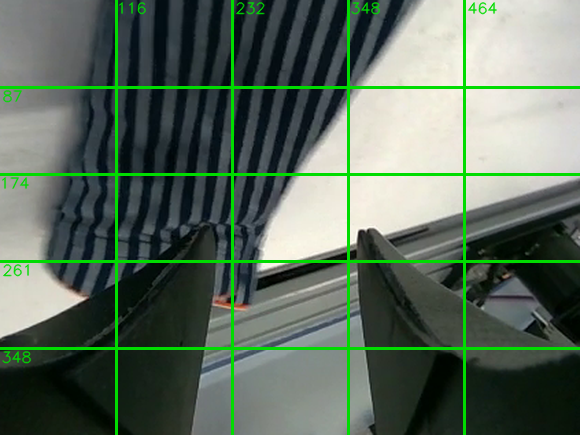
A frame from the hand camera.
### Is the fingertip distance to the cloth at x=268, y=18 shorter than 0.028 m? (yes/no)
No.

